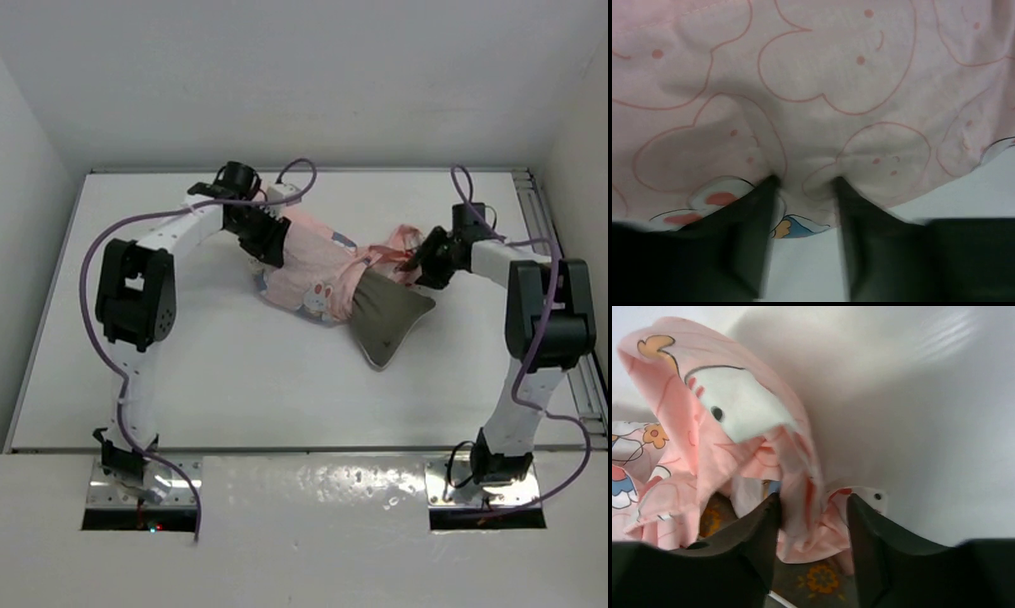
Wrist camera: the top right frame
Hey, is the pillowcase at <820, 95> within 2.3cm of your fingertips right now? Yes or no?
No
